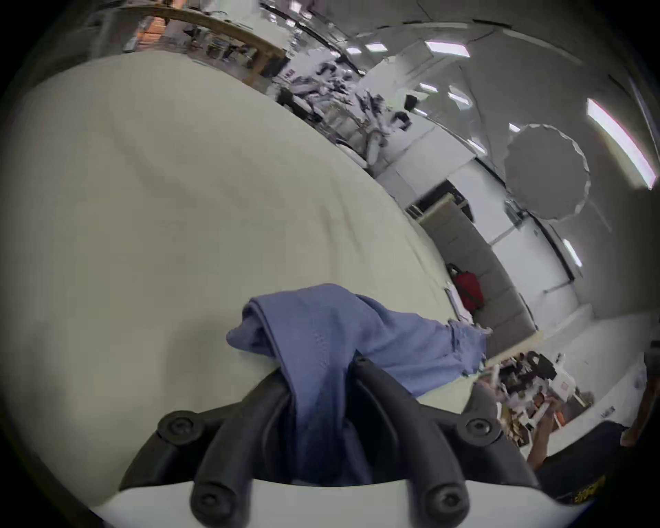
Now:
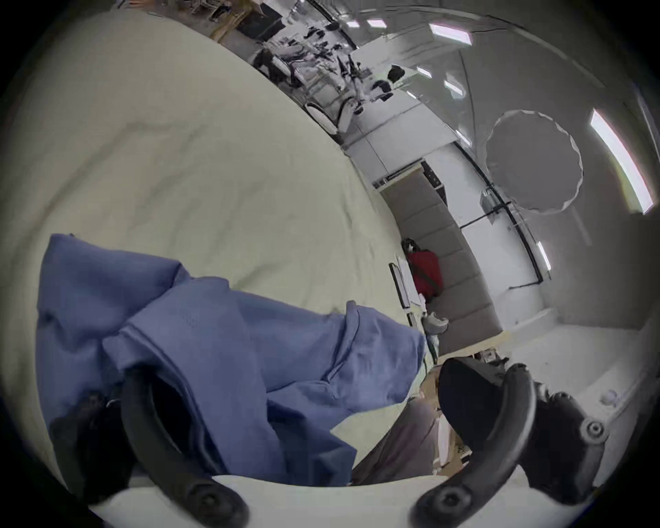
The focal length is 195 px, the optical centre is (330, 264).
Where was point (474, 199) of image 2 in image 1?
[499, 208]
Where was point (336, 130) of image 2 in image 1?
[366, 163]
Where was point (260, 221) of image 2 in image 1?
[400, 278]
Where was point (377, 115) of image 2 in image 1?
[399, 143]
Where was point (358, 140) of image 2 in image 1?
[384, 169]
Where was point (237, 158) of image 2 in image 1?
[374, 236]
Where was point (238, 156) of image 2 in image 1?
[373, 234]
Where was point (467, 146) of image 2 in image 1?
[482, 154]
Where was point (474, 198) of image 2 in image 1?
[498, 207]
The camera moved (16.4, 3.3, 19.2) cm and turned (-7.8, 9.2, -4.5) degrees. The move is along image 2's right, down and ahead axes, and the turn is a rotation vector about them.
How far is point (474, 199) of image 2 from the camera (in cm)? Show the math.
In image 1: (499, 208)
Lens distortion: too large to triangulate
Depth by eye: about 543.8 cm
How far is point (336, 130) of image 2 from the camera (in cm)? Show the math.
In image 1: (366, 163)
Lens distortion: too large to triangulate
Depth by eye: about 210.0 cm
